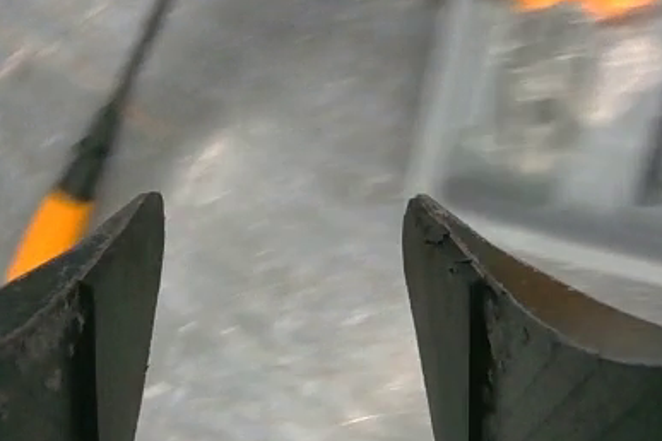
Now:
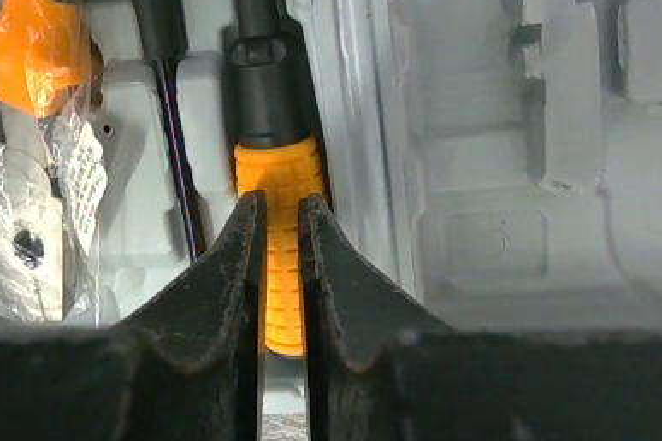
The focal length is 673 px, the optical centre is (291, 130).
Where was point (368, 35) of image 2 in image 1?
out of view
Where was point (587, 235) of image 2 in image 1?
out of view
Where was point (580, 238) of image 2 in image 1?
out of view
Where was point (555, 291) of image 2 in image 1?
out of view
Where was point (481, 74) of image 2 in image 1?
out of view
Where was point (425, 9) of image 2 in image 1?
out of view
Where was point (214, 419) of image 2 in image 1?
on the gripper
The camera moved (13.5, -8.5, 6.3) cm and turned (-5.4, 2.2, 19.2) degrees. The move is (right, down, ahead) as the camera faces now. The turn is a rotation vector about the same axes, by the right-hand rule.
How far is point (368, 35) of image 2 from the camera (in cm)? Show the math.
Match in image 1: out of view, so can't triangulate
Estimated depth ≈ 14.4 cm
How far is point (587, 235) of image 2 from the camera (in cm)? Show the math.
Match in image 1: out of view, so can't triangulate
Estimated depth ≈ 16.9 cm
